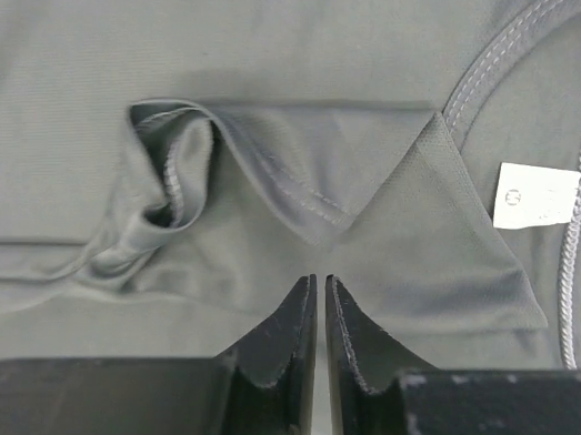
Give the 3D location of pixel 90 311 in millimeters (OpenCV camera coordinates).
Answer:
(-91, 43, 204)

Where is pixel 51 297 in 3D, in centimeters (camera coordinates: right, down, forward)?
(-10.8, 3.7, 20.3)

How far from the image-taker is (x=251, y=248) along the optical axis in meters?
0.186

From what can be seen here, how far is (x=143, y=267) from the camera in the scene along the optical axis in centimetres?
19.5

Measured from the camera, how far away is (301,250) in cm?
18.4

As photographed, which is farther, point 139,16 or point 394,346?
point 139,16

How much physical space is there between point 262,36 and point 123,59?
0.179 feet

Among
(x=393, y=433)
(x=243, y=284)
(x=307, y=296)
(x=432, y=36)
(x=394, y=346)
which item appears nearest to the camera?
(x=393, y=433)

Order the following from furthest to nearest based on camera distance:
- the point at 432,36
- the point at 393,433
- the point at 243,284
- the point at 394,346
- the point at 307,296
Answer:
the point at 243,284 → the point at 432,36 → the point at 307,296 → the point at 394,346 → the point at 393,433

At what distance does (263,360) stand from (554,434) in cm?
5.6

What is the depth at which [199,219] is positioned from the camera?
0.186 metres

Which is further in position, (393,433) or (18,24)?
(18,24)

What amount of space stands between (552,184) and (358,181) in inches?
3.04

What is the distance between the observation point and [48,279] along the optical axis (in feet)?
0.664

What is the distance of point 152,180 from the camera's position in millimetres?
180

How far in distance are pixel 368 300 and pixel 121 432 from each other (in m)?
0.163

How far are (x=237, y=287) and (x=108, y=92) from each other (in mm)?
94

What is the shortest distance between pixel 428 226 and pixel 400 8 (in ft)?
0.273

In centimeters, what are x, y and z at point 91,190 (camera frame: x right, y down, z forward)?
(-8.3, -1.1, 19.0)

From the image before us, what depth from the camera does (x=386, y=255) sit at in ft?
0.592

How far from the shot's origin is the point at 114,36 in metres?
0.173

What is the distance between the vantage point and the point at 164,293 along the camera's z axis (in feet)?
0.641

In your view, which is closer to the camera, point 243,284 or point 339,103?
point 339,103
